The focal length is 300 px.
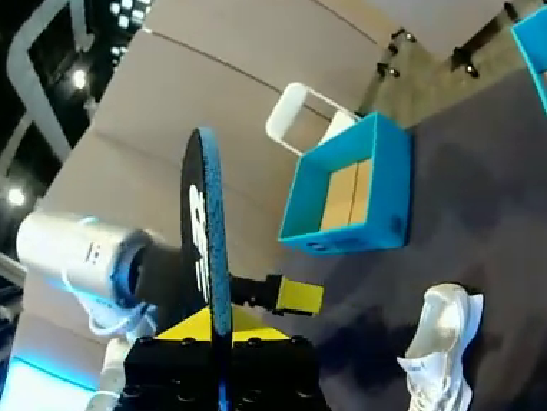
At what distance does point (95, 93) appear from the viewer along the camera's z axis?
4.877 metres

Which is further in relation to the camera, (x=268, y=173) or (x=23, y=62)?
(x=23, y=62)

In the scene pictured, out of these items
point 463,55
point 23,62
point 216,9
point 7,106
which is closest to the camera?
point 463,55

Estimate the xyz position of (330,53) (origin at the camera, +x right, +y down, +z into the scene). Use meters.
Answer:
(0.483, -1.178, 2.140)

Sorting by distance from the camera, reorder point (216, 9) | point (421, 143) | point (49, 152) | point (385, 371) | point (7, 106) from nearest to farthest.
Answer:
point (385, 371)
point (421, 143)
point (216, 9)
point (7, 106)
point (49, 152)

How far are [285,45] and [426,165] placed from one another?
5.770 ft

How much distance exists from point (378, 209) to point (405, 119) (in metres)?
1.596

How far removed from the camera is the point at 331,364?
2.224 ft

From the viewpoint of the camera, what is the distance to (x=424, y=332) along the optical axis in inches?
17.17

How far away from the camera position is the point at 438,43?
1.451 meters

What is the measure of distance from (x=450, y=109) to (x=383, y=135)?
0.668 ft

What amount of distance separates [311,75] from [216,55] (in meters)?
0.732

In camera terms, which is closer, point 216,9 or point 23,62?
point 216,9

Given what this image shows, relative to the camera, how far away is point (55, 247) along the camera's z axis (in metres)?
0.281

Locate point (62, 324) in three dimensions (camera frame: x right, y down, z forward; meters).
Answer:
(-1.394, 0.837, 1.563)

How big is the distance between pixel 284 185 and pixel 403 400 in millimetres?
1871

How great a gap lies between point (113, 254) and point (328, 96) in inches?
88.98

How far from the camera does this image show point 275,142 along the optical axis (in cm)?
218.2

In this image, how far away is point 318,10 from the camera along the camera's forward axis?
1989 mm

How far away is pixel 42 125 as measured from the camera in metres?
4.437

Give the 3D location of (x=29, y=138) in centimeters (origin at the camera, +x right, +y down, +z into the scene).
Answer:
(-475.1, -133.7, 440.1)

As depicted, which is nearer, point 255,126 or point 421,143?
point 421,143

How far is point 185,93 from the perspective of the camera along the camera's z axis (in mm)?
1903
